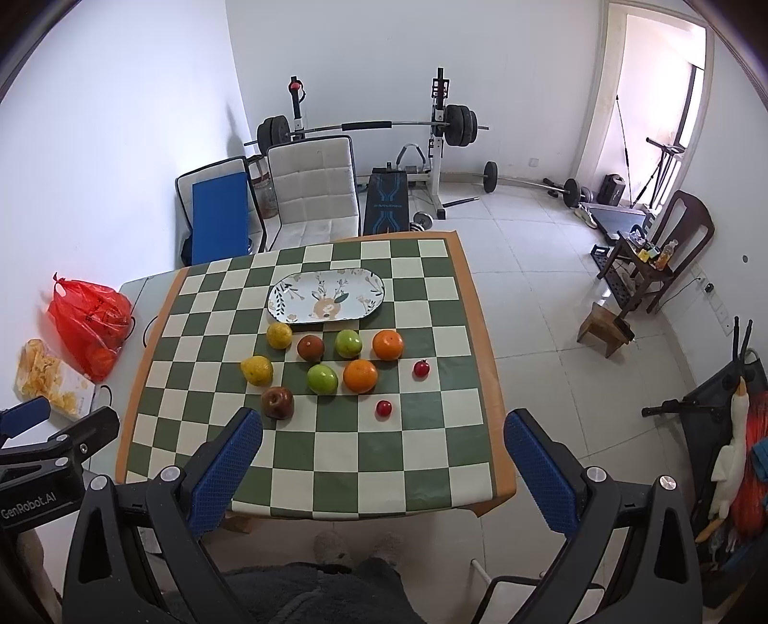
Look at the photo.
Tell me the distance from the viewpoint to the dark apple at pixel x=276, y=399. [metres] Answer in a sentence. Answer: It's about 0.502 m away.
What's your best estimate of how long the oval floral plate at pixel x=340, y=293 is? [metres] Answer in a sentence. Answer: I'd put the oval floral plate at pixel x=340, y=293 at 0.282 m.
